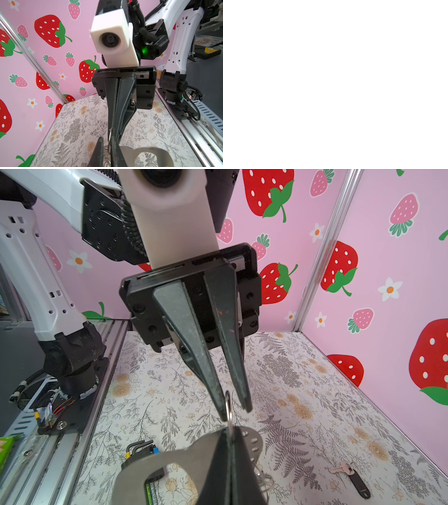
I'd like the distance from the camera to the point at <442, 181>. No need to be exact. About 17 inches.
How far from the camera would you say the black-tagged key at pixel <351, 477> is? No need to be exact. Approximately 14 inches.
Could you estimate how far the point at <366, 414> is from the camera? No need to be exact. About 20 inches from the camera.
